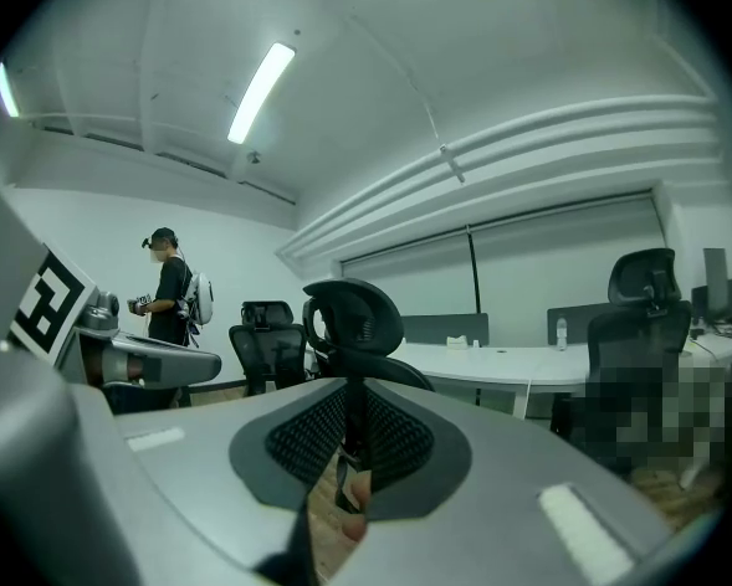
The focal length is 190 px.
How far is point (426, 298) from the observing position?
1.82 metres

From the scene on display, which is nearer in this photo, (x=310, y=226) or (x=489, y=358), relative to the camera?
(x=489, y=358)

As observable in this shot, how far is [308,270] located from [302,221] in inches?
33.57

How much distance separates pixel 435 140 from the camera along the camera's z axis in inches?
56.49

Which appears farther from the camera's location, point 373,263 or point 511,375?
point 373,263

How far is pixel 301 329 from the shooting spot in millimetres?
1102

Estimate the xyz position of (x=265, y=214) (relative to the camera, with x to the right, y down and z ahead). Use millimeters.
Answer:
(-1600, -1263, 2642)

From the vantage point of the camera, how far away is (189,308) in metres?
1.15

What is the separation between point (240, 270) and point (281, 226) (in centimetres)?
102.1

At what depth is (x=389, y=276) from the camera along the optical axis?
84.10 inches

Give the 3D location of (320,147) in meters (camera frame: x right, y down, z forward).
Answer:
(-0.603, -1.962, 2.100)

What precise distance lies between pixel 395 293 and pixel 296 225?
2.19 metres

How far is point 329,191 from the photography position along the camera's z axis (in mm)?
2496

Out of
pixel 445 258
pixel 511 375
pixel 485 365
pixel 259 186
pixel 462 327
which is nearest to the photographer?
pixel 511 375

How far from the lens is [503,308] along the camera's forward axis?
1.33 metres

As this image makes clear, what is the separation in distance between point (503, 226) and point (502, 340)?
3.090ft

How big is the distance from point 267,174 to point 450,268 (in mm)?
3007

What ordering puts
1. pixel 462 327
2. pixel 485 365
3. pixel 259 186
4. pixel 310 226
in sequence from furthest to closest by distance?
pixel 259 186, pixel 310 226, pixel 462 327, pixel 485 365

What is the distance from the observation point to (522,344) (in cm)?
121.5

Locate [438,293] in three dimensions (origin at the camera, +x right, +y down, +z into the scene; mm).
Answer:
(688, 7, 1737)

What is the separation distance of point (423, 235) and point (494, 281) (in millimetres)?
803

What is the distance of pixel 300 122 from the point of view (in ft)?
5.61

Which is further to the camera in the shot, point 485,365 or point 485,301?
point 485,301
